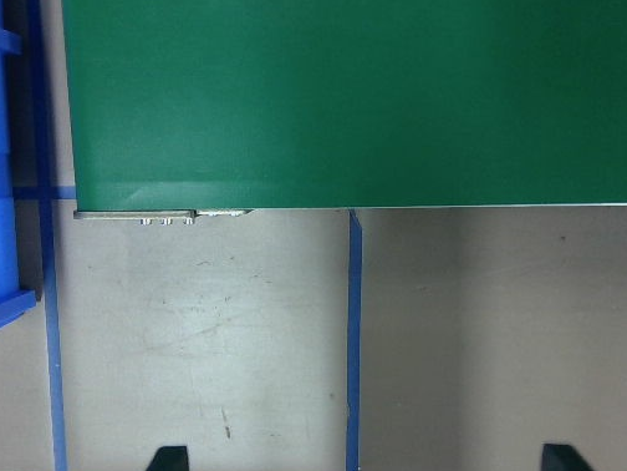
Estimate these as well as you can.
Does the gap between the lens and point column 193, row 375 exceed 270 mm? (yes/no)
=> yes
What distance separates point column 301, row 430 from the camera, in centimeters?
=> Roughly 47.1 cm from the viewpoint.
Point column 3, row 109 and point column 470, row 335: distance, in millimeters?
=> 394 mm
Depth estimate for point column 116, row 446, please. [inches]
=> I'd say 18.8 in.
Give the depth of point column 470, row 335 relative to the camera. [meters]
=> I'd estimate 0.458 m.
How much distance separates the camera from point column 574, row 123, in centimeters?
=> It's 36.8 cm away.
